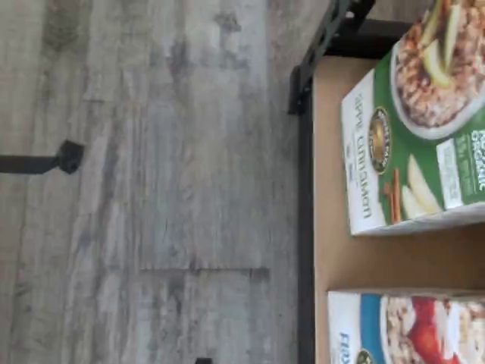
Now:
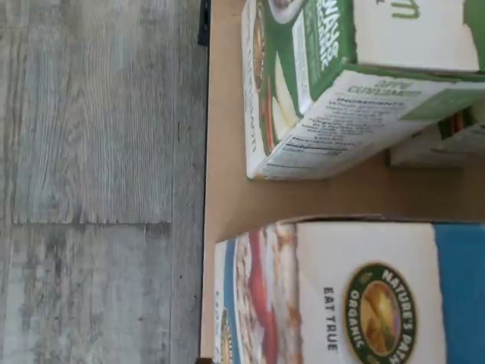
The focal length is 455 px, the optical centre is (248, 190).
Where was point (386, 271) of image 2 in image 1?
out of view
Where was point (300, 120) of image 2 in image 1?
[442, 211]
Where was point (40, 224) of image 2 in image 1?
[163, 270]
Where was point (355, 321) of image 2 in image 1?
out of view
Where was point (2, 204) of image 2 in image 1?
[131, 253]
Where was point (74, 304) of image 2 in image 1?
[193, 339]
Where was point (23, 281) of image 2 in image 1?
[150, 320]
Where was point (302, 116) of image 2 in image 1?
[446, 210]
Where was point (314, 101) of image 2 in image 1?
[465, 204]
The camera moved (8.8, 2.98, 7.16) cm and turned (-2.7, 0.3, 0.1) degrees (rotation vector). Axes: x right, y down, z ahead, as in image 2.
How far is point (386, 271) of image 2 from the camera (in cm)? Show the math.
Match in image 1: out of view, so can't triangulate
Depth ≈ 12.9 cm
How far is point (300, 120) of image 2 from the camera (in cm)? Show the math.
Match in image 1: (442, 211)
Lens distortion: small
Without the rotation = (442, 211) rotated by (2.7, -0.3, -0.1) degrees = (439, 189)
Disparity in x = 439 - 300 = 139 px
Pixels from centre = 439 - 248 = 191 px
Depth = (focal length · move right - pixels from centre · move ahead) / disparity = (455 · 8.8 - 191 · 7.16) / 139 = (4004 - 1367.56) / 139 = 2636.44 / 139 = 19.0 cm
